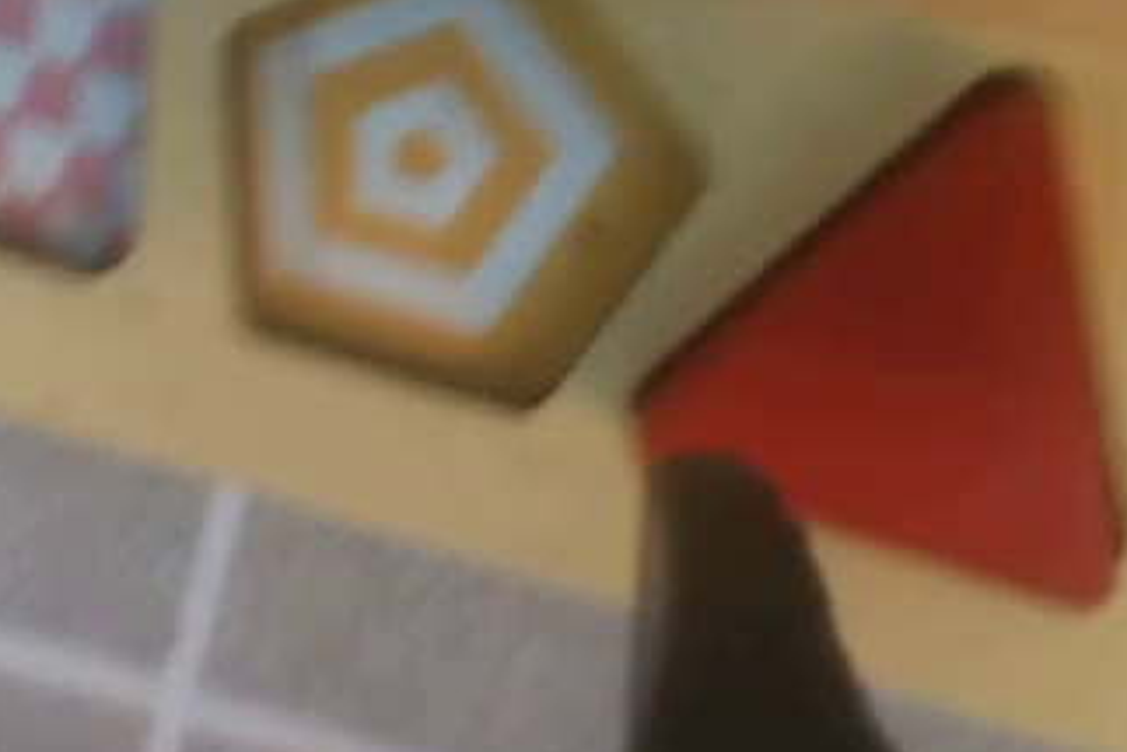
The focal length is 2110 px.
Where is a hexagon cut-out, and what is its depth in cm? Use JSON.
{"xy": [421, 162], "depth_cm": 16.3}
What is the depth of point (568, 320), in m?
0.163
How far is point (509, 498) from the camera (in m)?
0.168
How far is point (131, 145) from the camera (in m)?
0.168
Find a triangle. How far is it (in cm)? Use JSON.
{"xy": [929, 362], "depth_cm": 15.7}
